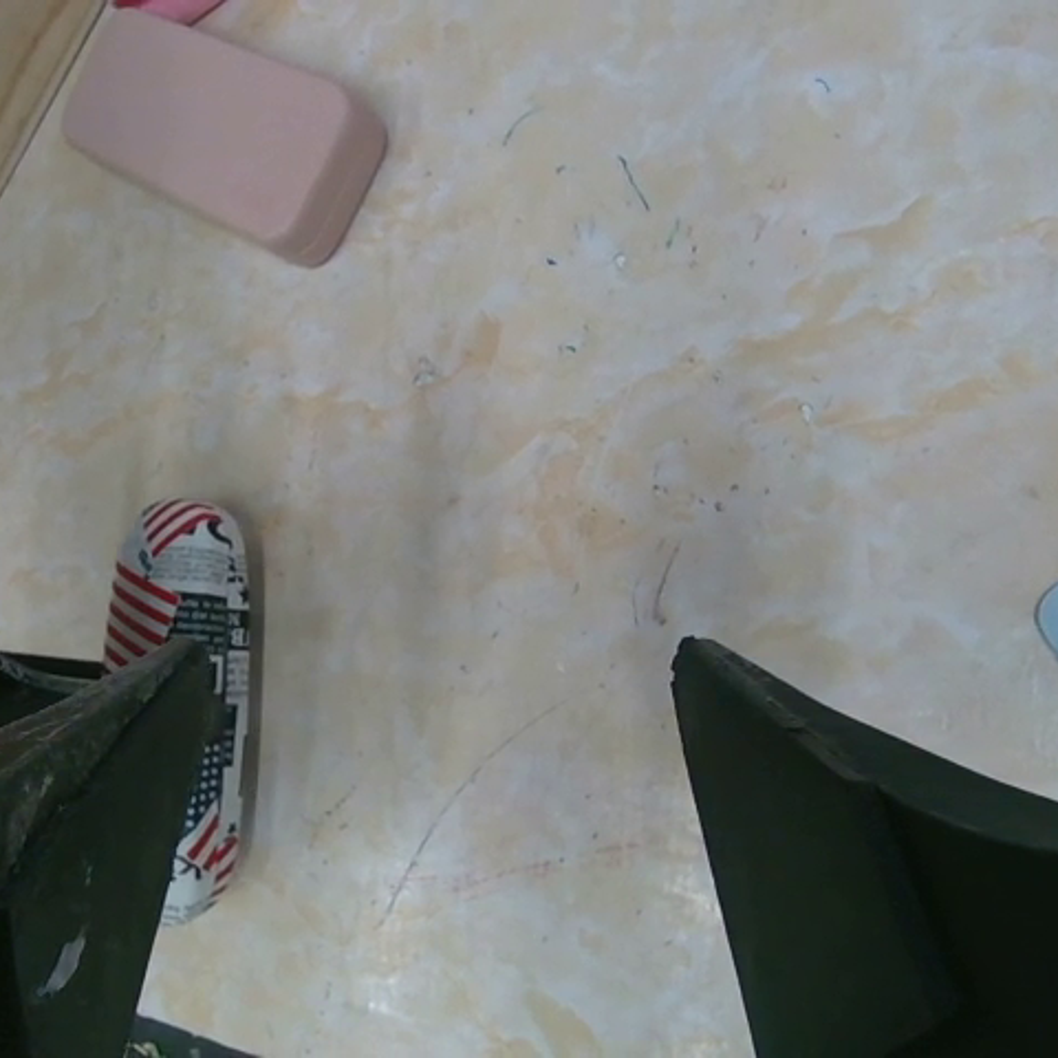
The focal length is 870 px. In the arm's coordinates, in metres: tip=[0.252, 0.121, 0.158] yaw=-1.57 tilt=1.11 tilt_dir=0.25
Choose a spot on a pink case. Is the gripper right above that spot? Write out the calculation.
Pink case: at (245, 137)
Where the gripper would land: (655, 671)
Offset right in the picture: about -0.148 m
Offset up in the picture: about 0.212 m
Picture right, in the arm's axes = (cos(yaw), sin(yaw)) = (cos(-1.57), sin(-1.57)) = (0.001, -1.000)
Picture up, in the arm's axes = (-sin(yaw), cos(yaw)) = (1.000, 0.001)
Move = offset right * picture right + offset up * picture up = -0.148 * (0.001, -1.000) + 0.212 * (1.000, 0.001) = (0.212, 0.148) m
Goal = tip + move = (0.252, 0.121) + (0.212, 0.148) = (0.464, 0.269) m
Distance to move = sqrt(0.212^2 + 0.148^2) = 0.259 m
Lined up (within 0.02 m)? 0.259 >= 0.02, so no
